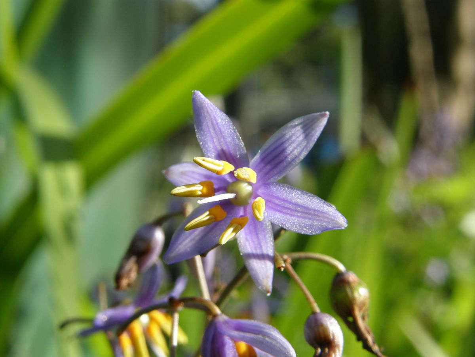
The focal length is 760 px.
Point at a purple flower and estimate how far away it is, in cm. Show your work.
Pixel: (246, 190)
Opposite edges: (175, 262), (306, 115)
Size in the image = √((306 - 175)² + (262 - 115)²) = 197 px
Physical size ≈ 2.0 cm
Depth = focal length · physical size / size in the image = 760 · 2.0 / 197 = 7.7 cm
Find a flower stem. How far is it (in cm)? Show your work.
Pixel: (173, 306)
Opposite edges: (118, 326), (213, 302)
Size in the image = √((213 - 118)² + (326 - 302)²) = 98 px
Physical size ≈ 1.0 cm
Depth = focal length · physical size / size in the image = 760 · 1.0 / 98 = 7.8 cm
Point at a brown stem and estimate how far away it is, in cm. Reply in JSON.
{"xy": [317, 258], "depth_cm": 8.2}
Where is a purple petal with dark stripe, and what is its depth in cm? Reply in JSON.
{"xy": [299, 209], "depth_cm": 7.6}
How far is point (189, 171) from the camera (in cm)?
8.2
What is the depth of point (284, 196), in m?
0.08
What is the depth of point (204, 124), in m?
0.08
